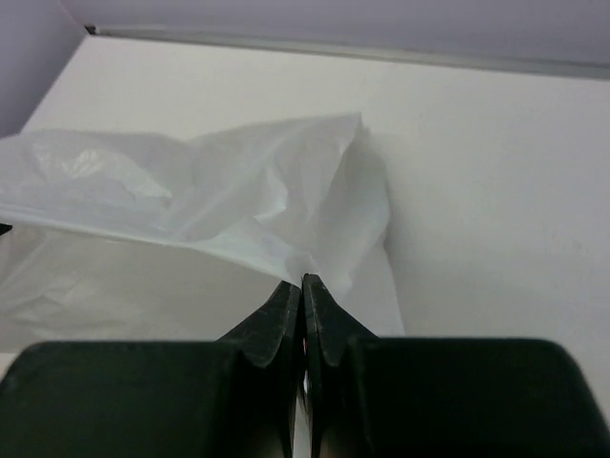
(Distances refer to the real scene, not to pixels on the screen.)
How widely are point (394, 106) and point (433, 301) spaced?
0.260 metres

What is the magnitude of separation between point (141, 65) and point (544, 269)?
0.663 meters

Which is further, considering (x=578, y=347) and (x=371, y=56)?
(x=371, y=56)

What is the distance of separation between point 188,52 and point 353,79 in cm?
29.2

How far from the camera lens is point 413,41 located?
0.548 metres

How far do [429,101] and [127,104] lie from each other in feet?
1.527

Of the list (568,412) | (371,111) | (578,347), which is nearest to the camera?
(568,412)

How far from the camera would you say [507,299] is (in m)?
0.374

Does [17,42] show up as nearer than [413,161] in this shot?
No

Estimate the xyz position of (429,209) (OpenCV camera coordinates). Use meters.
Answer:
(0.145, -0.020, 0.426)

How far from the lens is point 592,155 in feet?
1.373

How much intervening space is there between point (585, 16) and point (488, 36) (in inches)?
4.23

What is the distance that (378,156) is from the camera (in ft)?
1.529

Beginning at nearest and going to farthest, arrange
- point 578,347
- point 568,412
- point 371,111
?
1. point 568,412
2. point 578,347
3. point 371,111

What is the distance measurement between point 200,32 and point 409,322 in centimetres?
58.4

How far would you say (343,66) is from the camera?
54.2cm

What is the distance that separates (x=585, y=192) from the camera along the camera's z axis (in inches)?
15.84

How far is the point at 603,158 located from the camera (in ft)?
1.362

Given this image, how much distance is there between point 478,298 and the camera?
38.0 cm

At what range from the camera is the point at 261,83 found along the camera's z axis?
0.560 meters

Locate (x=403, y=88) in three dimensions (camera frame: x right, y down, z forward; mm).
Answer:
(138, -188, 505)

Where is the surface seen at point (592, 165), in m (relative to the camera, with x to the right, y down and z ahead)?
(0.324, -0.069, 0.414)
